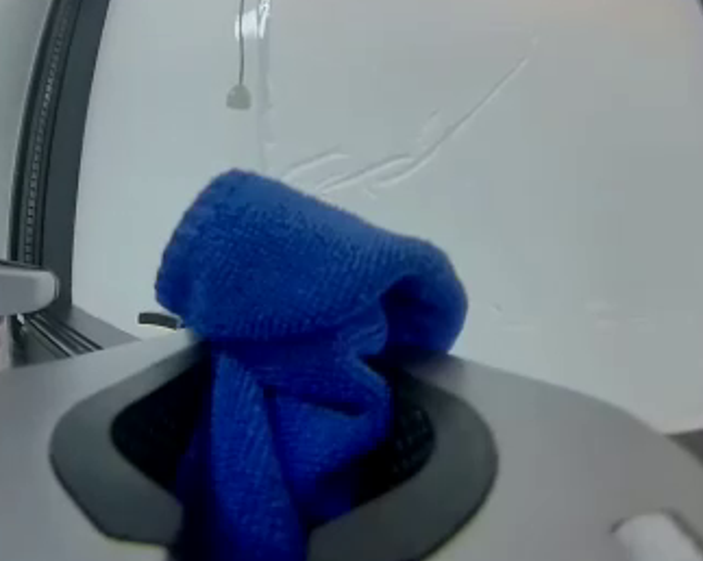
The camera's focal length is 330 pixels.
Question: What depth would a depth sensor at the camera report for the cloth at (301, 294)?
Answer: about 0.073m

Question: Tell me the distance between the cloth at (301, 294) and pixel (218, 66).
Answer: about 0.340m

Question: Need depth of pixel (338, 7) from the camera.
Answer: about 0.229m

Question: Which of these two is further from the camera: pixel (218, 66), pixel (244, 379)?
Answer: pixel (218, 66)

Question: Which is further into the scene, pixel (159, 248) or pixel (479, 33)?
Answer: pixel (159, 248)

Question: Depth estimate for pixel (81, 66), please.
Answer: about 0.359m

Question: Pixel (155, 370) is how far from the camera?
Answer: about 0.071m

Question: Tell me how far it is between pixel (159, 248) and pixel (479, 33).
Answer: about 0.391m

